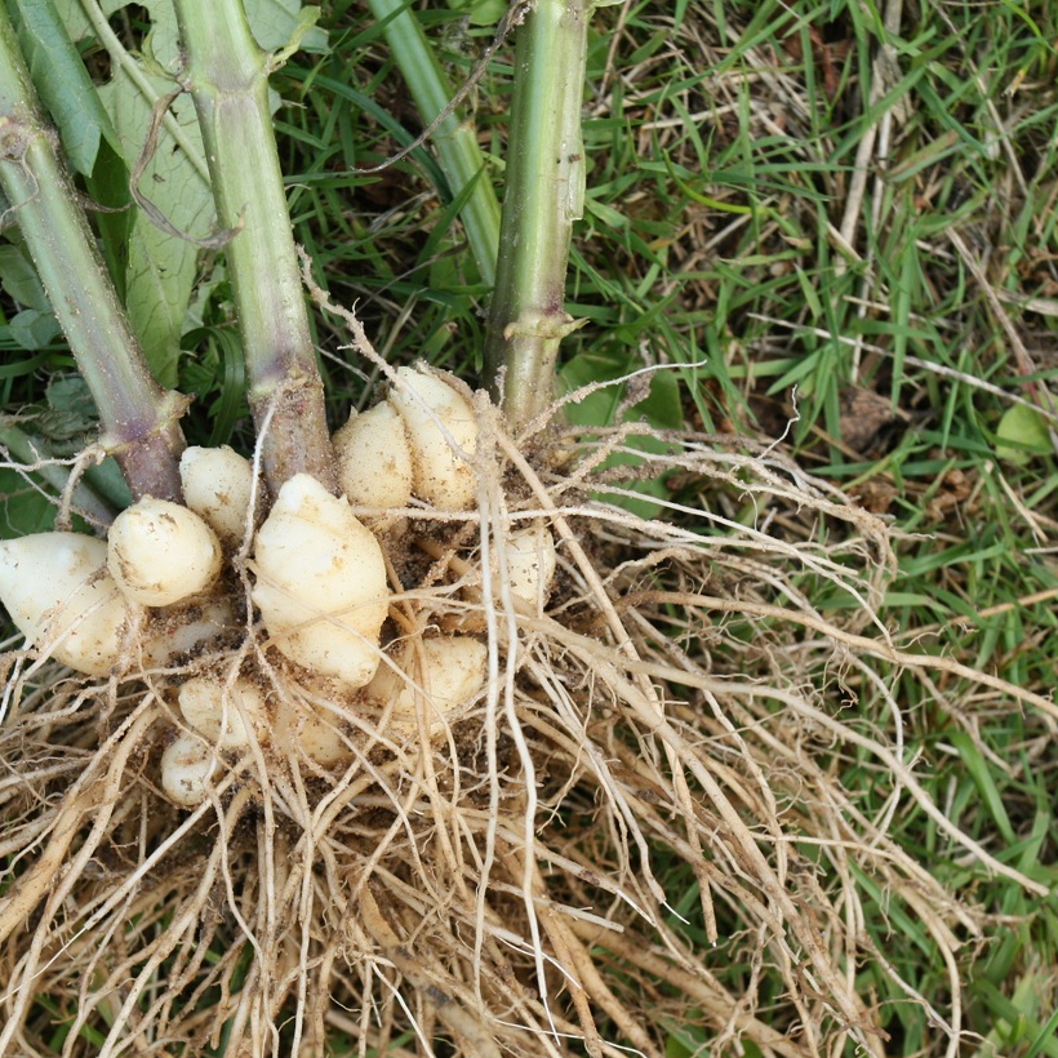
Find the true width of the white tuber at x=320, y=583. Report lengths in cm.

4.0 centimetres

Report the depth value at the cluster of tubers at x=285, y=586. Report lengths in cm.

49.8 centimetres

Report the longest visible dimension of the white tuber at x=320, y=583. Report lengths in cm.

6.2 centimetres

